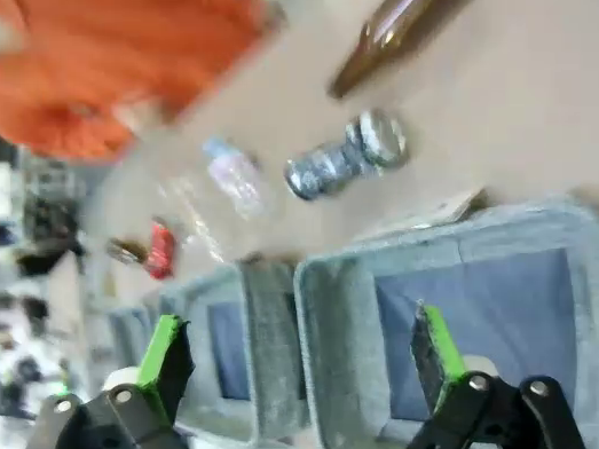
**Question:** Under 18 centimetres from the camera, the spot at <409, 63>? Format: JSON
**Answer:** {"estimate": false}

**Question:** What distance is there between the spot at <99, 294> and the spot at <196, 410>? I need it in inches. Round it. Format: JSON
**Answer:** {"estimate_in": 77}

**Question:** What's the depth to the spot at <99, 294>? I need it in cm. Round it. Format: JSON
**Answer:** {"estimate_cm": 228}

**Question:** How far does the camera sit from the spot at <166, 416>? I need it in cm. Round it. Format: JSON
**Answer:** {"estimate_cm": 11}

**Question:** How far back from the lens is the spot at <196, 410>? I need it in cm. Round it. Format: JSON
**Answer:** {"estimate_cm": 63}

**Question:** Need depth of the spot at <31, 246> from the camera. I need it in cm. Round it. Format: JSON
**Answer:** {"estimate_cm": 387}

